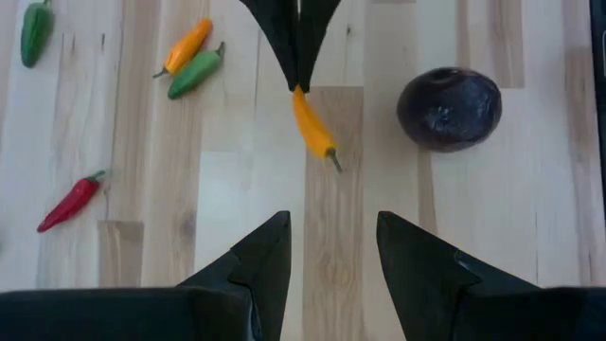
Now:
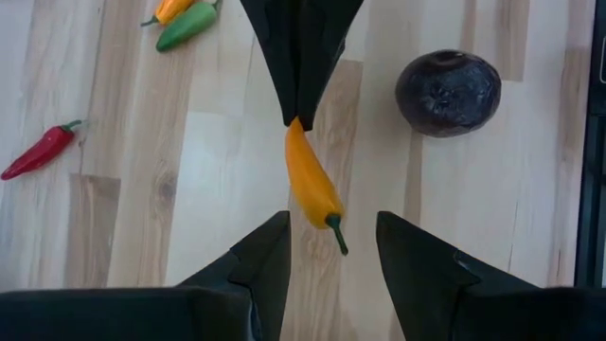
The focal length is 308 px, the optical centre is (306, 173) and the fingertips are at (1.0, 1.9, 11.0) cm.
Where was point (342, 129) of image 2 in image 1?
[349, 154]
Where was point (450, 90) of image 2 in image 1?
[449, 107]
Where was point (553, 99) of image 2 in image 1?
[559, 101]
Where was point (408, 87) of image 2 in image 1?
[409, 107]
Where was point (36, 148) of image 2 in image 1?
[66, 200]
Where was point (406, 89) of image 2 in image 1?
[407, 109]
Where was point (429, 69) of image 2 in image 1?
[426, 88]
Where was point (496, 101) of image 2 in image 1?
[498, 113]
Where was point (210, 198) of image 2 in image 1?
[227, 231]
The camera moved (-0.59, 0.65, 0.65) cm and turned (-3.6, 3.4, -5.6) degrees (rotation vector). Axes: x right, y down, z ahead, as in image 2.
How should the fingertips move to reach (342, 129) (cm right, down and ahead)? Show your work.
Same point in image 1: (349, 154)
Lens distortion: small
Without the rotation = (349, 154) rotated by (3.6, -3.4, 5.6) degrees = (333, 138)
Shift in x = 333 - 342 = -9 px, too small to triangulate
Depth ≈ 24.1 cm
Right of the camera = (x - centre x) * depth / focal length = (342 - 306) * 24.1 / 308 = 2.8 cm
Down from the camera = (y - centre y) * depth / focal length = (129 - 173) * 24.1 / 308 = -3.4 cm
From the fingertips = (right, down, depth) - fingertips = (2.8, -3.4, 24.1) - (1.0, 1.9, 11.0) = (1.8, -5.3, 13.1) cm
Between the fingers? no
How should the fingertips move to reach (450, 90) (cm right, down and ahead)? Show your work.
Same point in image 1: (449, 107)
Lens distortion: small
Without the rotation = (449, 107) rotated by (3.6, -3.4, 5.6) degrees = (436, 102)
Shift in x = 436 - 450 = -14 px
Pixels from centre = 436 - 306 = 130 px
Depth = (focal length * move right - pixels from centre * move ahead) / shift = (308 * (-0.59) - 130 * 0.65) / (-14) = (-181.72 - 84.5) / (-14) = -266.22 / (-14) = 19.0 cm
Right of the camera = (x - centre x) * depth / focal length = (450 - 306) * 19.0 / 308 = 8.9 cm
Down from the camera = (y - centre y) * depth / focal length = (90 - 173) * 19.0 / 308 = -5.1 cm
From the fingertips = (right, down, depth) - fingertips = (8.9, -5.1, 19.0) - (1.0, 1.9, 11.0) = (7.9, -7.0, 8.0) cm
Between the fingers? no
